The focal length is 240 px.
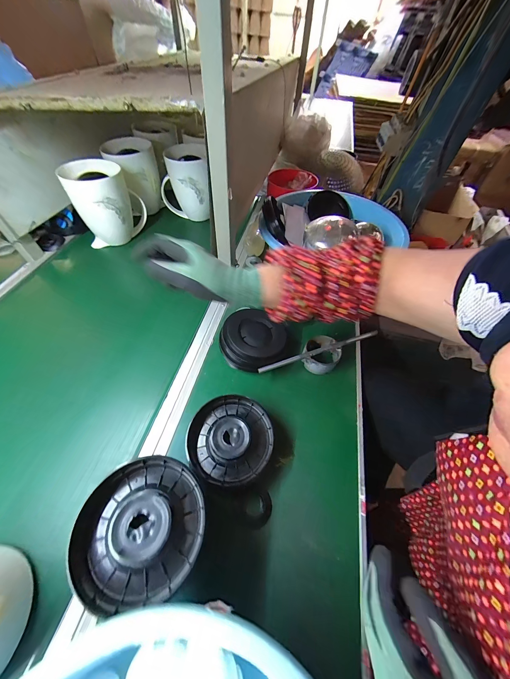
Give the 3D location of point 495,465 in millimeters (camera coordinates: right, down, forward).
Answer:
(231, 121, 233)

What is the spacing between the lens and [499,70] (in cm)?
44.1

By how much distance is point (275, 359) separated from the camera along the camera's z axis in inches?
19.04

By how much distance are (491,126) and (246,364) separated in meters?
0.987

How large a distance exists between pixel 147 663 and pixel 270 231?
733 millimetres

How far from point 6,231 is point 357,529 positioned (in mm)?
1025

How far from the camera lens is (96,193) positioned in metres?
0.632

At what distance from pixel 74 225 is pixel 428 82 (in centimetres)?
102.7

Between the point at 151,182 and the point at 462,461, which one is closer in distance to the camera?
the point at 462,461

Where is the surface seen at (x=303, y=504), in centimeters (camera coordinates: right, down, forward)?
(8.0, 27.6, 40.4)

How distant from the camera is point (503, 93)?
61.9cm

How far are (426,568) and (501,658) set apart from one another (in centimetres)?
28.7

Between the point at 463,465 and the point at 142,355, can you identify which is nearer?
the point at 463,465

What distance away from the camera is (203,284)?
0.315m

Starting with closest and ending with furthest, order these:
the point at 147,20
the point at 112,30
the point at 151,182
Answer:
the point at 151,182, the point at 112,30, the point at 147,20

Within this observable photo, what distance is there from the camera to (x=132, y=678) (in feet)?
0.821

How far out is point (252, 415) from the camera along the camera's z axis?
1.440 ft

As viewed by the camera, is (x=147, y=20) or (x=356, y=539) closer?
(x=356, y=539)

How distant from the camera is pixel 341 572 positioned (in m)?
0.352

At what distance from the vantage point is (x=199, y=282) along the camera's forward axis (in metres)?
0.313

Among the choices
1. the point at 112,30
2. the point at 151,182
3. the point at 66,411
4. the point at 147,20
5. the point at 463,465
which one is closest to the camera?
the point at 463,465

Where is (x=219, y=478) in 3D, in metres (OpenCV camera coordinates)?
(-0.055, 0.220, 0.382)

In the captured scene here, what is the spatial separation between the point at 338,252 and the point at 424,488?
46.8cm
